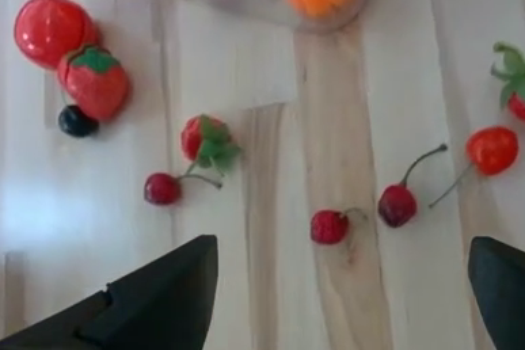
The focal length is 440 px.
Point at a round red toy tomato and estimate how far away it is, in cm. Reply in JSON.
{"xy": [54, 29], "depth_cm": 30.9}
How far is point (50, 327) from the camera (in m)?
0.062
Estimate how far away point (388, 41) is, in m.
0.263
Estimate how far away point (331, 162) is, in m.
0.268
